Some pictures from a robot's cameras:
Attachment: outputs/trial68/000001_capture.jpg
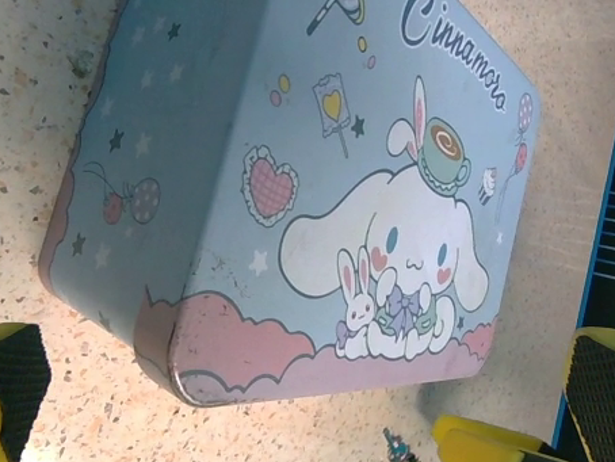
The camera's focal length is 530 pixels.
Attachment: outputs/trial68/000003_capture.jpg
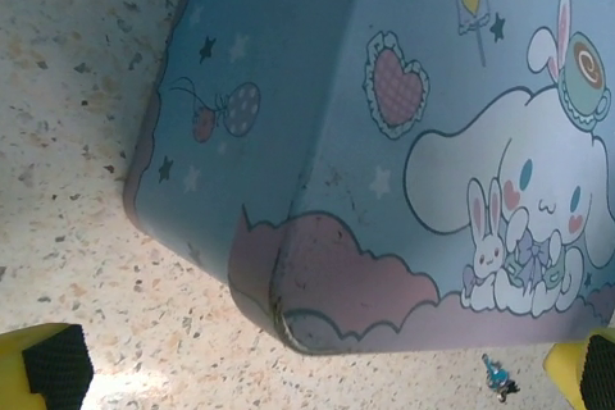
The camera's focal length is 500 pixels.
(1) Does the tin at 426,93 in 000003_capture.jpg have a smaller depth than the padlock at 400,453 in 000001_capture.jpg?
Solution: yes
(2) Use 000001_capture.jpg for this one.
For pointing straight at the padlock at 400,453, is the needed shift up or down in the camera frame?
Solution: down
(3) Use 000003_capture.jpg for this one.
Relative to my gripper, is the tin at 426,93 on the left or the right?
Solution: right
